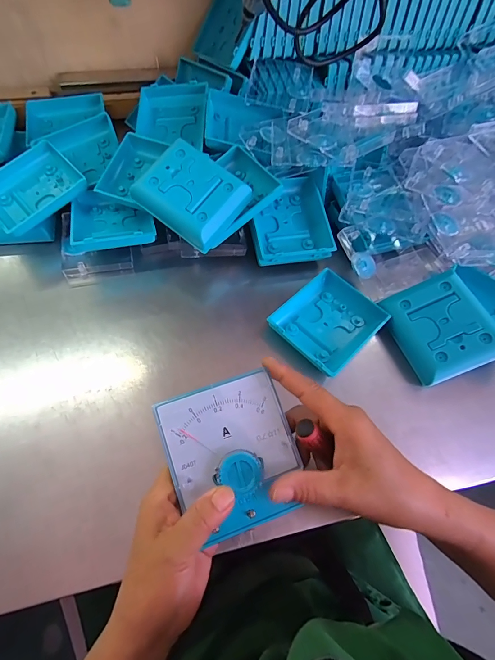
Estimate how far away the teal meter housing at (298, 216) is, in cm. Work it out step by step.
Endpoints: (285, 178), (303, 262)
True span ~ 11.0 cm
Span in the image = sqrt((303 - 285)**2 + (262 - 178)**2) = 86 px
Focal length ~ 340 px
Depth = focal length * true span / span in the image = 340 * 11.0 / 86 = 43.5 cm
